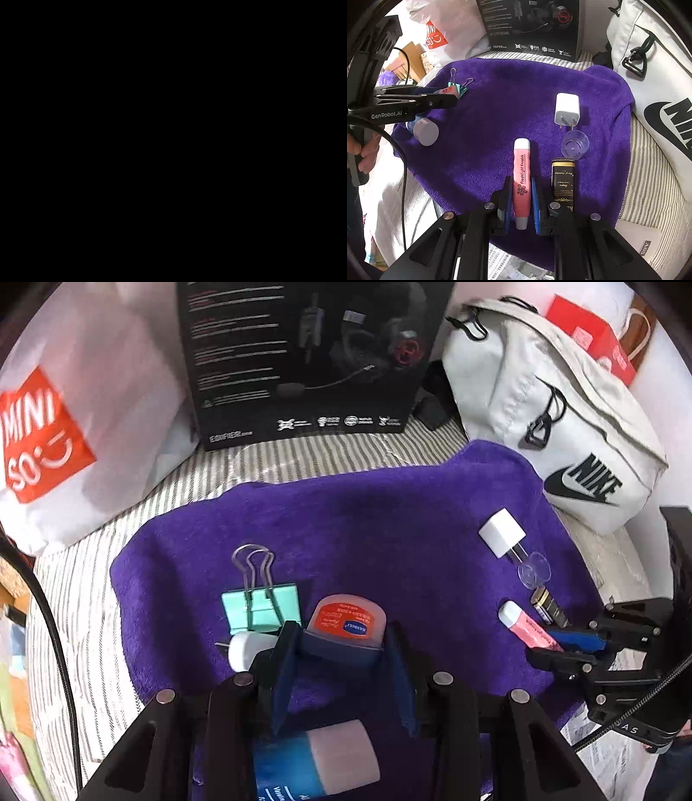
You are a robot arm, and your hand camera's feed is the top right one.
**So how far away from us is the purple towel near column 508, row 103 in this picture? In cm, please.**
Looks like 17.5 centimeters.

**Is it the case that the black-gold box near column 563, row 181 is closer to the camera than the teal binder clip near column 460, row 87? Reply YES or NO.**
YES

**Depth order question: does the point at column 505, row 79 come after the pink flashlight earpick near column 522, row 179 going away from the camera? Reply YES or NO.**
YES

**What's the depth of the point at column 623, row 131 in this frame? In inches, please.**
Estimated at 4.2 inches.

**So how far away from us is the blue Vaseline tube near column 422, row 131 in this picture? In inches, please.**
The blue Vaseline tube near column 422, row 131 sits about 5.6 inches away.

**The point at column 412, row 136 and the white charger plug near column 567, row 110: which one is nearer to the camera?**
Closer: the white charger plug near column 567, row 110

